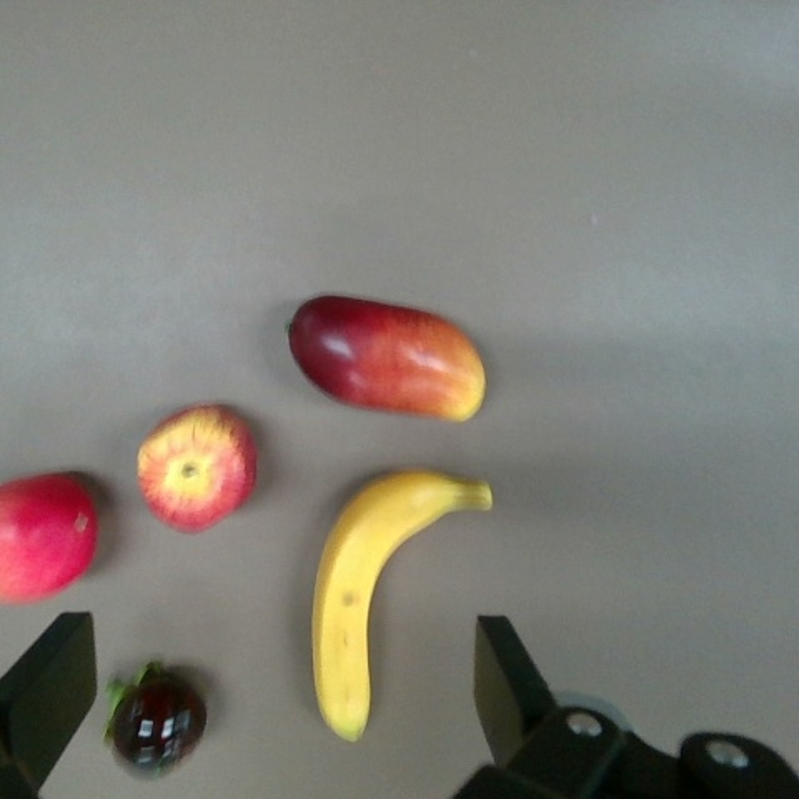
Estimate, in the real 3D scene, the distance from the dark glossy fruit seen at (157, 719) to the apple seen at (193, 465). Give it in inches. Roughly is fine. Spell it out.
Seven inches.
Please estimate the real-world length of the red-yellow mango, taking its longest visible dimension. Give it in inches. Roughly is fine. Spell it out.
Five inches.
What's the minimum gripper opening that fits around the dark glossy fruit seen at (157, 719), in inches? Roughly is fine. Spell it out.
Two inches.
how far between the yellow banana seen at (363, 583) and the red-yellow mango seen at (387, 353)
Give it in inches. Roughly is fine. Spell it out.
Six inches.
